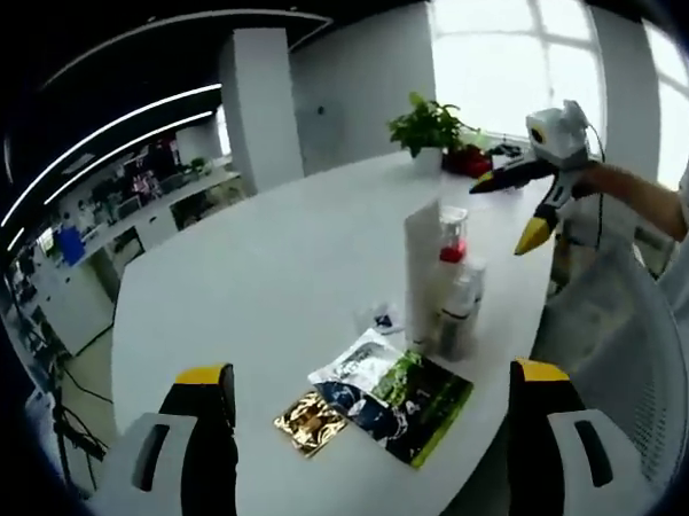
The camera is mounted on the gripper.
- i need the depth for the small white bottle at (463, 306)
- Somewhere near 21.0 cm.
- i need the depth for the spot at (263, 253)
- Somewhere near 56.9 cm.
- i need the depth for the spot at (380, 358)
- Somewhere near 28.1 cm.
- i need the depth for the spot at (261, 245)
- Somewhere near 60.7 cm.
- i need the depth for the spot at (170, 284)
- Somewhere near 51.8 cm.
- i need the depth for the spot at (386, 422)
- Somewhere near 20.7 cm.
